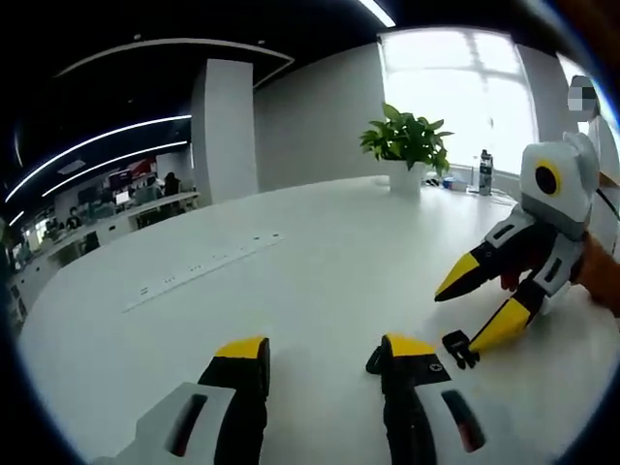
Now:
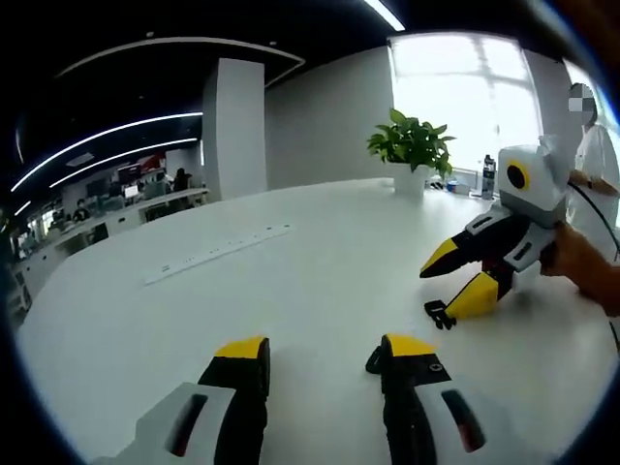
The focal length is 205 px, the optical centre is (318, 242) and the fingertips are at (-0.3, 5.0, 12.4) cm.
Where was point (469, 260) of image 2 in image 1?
[489, 277]
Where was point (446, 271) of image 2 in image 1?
[463, 292]
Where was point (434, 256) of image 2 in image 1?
[451, 275]
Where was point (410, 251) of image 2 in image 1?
[406, 251]
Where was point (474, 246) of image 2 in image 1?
[496, 262]
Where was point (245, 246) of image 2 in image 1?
[240, 256]
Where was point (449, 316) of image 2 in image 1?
[472, 351]
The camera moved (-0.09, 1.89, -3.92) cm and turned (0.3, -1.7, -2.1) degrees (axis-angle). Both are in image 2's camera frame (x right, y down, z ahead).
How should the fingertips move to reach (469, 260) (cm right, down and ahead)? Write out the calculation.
Same point in image 1: (489, 277)
Lens distortion: too large to triangulate
Depth by eye ≈ 17.1 cm
Right of the camera ≈ 15.8 cm
Down from the camera ≈ 1.8 cm
Offset = (right, down, depth) − fingertips = (15.8, 1.8, 17.1) − (-0.3, 5.0, 12.4) = (16.1, -3.2, 4.7) cm
Between the fingers? no
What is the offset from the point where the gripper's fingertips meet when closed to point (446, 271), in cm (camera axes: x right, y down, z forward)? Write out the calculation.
Same point in image 1: (463, 292)
Lens distortion: too large to triangulate
Depth by eye ≈ 18.0 cm
Right of the camera ≈ 13.2 cm
Down from the camera ≈ 3.0 cm
Offset = (right, down, depth) − fingertips = (13.2, 3.0, 18.0) − (-0.3, 5.0, 12.4) = (13.5, -2.0, 5.6) cm
Between the fingers? no
